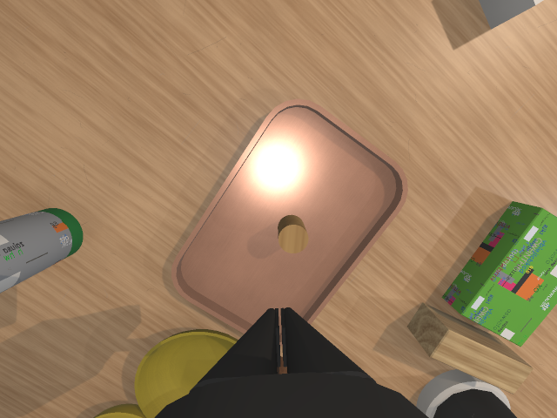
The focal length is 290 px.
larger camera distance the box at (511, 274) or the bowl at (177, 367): the bowl
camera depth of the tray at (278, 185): 0.257 meters
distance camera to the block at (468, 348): 0.247 meters
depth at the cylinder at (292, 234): 0.232 meters
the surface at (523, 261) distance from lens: 0.246 meters
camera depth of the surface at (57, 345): 0.292 meters
